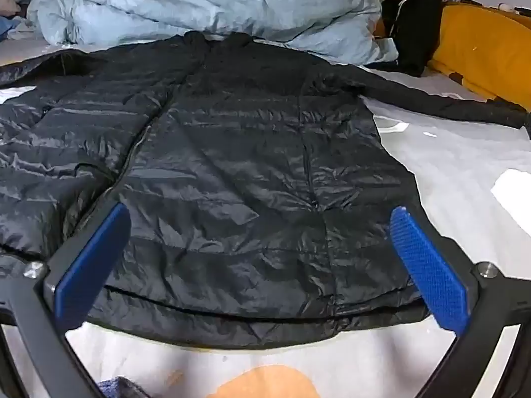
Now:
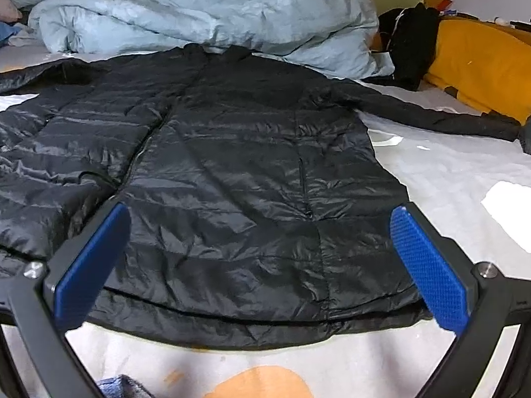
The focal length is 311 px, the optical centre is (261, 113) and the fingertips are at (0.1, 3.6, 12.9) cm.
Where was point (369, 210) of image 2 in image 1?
[377, 199]
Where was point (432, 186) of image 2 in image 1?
[440, 173]
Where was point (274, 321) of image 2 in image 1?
[278, 319]
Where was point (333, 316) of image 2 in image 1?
[341, 312]
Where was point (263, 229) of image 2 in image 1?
[267, 221]
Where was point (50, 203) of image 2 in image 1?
[45, 197]
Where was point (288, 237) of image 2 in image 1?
[293, 229]
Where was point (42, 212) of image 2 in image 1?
[37, 207]
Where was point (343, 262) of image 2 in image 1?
[350, 254]
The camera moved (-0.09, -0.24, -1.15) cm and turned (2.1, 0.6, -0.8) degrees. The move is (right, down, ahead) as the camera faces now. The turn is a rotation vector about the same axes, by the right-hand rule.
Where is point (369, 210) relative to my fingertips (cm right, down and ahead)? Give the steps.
Match in image 1: (377, 199)
Lens distortion: too large to triangulate
Estimated depth ≈ 25.0 cm
Right of the camera ≈ 9.4 cm
Down from the camera ≈ 8.5 cm
From the fingertips = (right, down, depth) - fingertips = (9.4, 8.5, 25.0) - (0.1, 3.6, 12.9) = (9.3, 4.9, 12.1) cm
Between the fingers? no
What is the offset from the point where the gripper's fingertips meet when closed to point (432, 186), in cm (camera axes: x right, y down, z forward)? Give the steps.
Match in image 1: (440, 173)
Lens distortion: too large to triangulate
Estimated depth ≈ 30.6 cm
Right of the camera ≈ 19.3 cm
Down from the camera ≈ 8.3 cm
From the fingertips = (right, down, depth) - fingertips = (19.3, 8.3, 30.6) - (0.1, 3.6, 12.9) = (19.2, 4.7, 17.7) cm
Between the fingers? no
